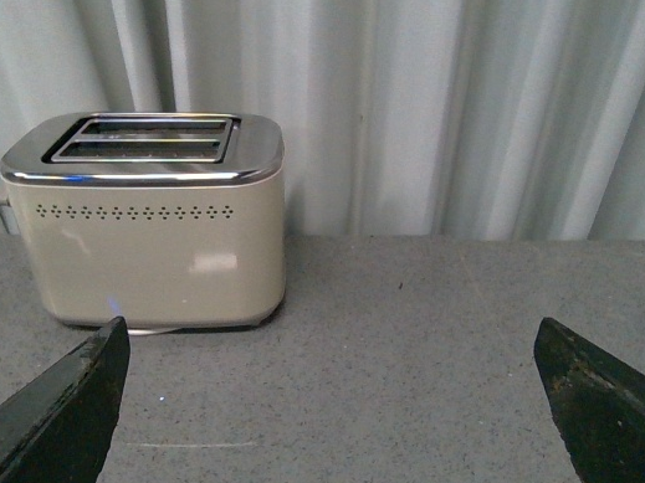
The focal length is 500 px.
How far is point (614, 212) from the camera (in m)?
0.673
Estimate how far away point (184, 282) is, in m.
0.457
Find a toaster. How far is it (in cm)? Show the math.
Location: (149, 214)
Edges: (16, 221), (282, 221)
Span in the image = 282 - 16 = 266 px
Physical span ≈ 23.6 cm
Depth = focal length · physical span / span in the image = 500 · 23.6 / 266 = 44.4 cm
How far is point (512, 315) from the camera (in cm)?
52.3
